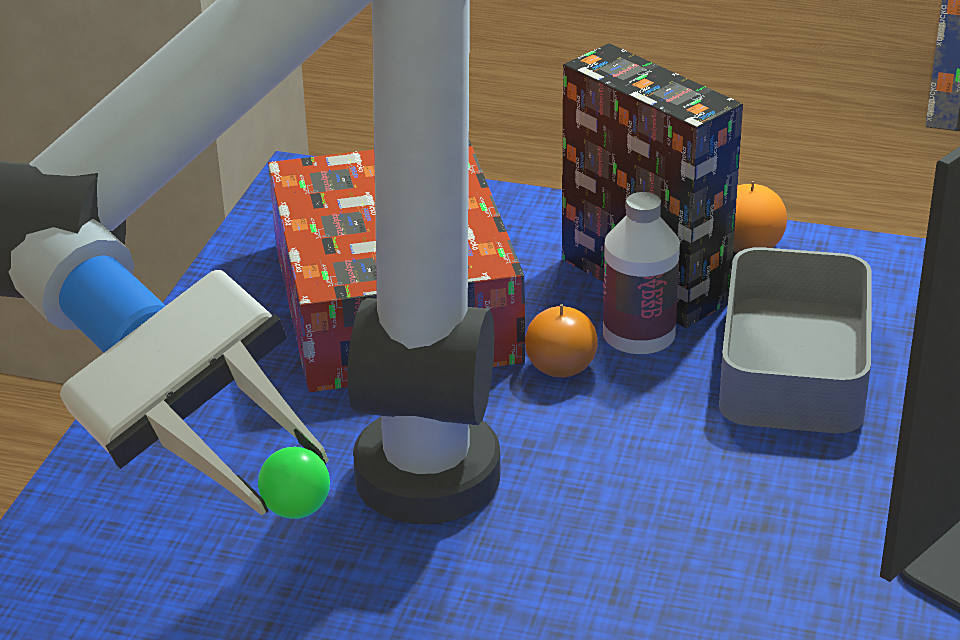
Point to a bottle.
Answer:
(641, 279)

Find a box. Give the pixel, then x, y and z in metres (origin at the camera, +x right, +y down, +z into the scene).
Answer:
(658, 154), at (0.157, -0.146, 1.680)

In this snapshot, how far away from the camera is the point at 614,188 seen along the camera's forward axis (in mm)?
1744

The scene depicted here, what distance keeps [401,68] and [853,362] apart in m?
0.55

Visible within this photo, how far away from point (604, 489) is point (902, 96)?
104.22 inches

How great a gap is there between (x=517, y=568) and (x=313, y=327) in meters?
0.30

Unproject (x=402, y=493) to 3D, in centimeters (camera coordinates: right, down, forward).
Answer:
(-6.2, 13.8, 151.9)

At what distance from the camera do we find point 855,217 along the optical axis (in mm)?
3636

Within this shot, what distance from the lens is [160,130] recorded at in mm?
1279

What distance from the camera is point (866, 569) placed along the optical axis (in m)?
1.48

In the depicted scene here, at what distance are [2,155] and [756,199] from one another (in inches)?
61.71

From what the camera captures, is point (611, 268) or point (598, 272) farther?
point (598, 272)

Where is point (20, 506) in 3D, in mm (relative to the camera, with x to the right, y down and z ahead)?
(-377, 153, 1565)

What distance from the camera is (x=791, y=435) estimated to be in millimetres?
1621

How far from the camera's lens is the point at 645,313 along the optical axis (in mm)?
1695

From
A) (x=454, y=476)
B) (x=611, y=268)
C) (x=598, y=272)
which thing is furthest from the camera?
(x=598, y=272)

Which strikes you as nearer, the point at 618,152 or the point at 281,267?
the point at 618,152

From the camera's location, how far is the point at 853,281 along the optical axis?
1751 mm

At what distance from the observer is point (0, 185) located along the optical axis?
4.147ft
